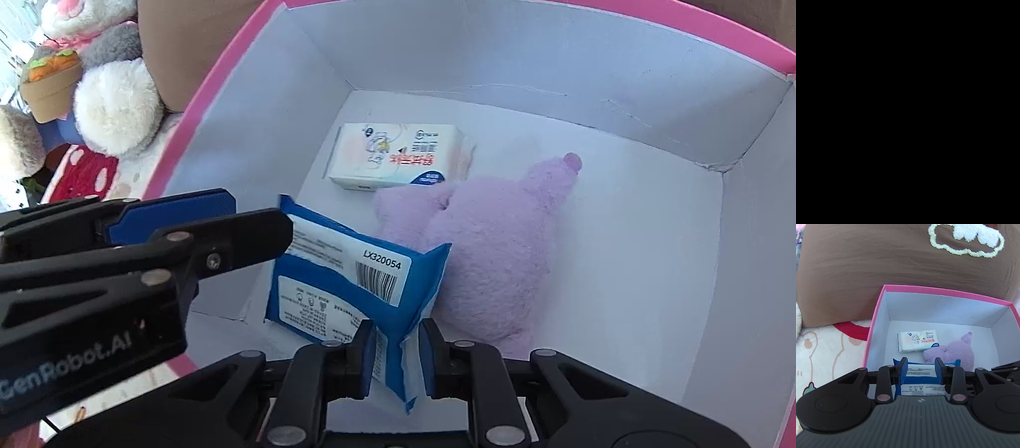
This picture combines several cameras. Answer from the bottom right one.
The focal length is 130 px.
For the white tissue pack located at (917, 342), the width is 0.044 metres.
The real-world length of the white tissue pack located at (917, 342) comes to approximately 0.082 metres.
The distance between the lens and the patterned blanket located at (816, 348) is 0.233 metres.
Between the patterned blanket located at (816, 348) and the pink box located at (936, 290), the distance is 0.305 metres.
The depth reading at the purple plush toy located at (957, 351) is 0.236 metres.
